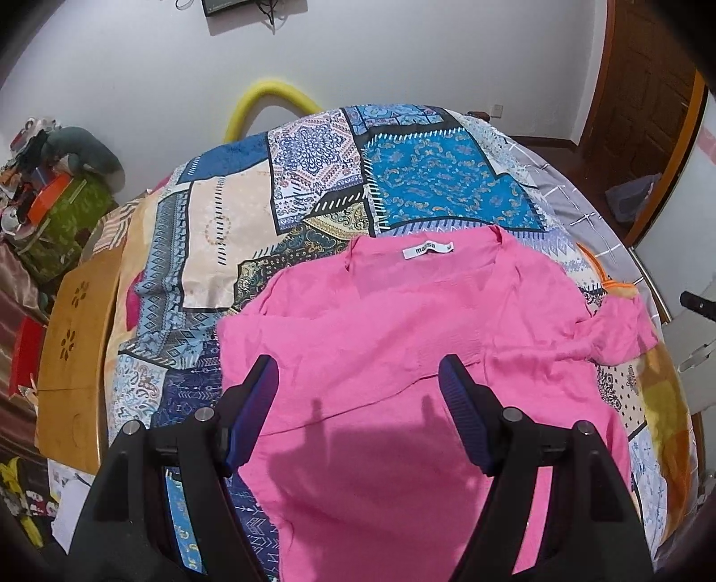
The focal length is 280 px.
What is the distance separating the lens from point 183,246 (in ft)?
1.323

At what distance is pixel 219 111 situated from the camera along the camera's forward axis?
0.960m

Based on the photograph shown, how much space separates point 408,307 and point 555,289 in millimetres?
174

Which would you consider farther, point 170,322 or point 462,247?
point 170,322

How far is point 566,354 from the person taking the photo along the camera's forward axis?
19.8cm

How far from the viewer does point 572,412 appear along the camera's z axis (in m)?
0.173

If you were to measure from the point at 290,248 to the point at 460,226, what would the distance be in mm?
226

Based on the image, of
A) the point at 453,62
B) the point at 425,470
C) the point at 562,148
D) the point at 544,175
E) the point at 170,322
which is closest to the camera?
the point at 425,470

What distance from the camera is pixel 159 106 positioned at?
803 mm

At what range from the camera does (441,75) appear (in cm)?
104.7

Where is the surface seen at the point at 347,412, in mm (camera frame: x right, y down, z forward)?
(-9, 94, 194)

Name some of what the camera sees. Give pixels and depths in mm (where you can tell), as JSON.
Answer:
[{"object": "patchwork bedspread", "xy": [268, 215], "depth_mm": 415}, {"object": "pink shirt", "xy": [385, 340], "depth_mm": 208}, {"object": "wooden lap table", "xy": [71, 358]}]

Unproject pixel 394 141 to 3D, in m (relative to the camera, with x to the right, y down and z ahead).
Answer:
(0.067, -0.274, 0.456)

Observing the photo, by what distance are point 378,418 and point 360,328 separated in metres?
0.073

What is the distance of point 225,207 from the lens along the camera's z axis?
0.428 m

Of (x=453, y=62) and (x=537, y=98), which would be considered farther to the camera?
(x=537, y=98)

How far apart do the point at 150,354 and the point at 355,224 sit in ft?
1.113

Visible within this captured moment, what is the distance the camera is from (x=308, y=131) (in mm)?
477
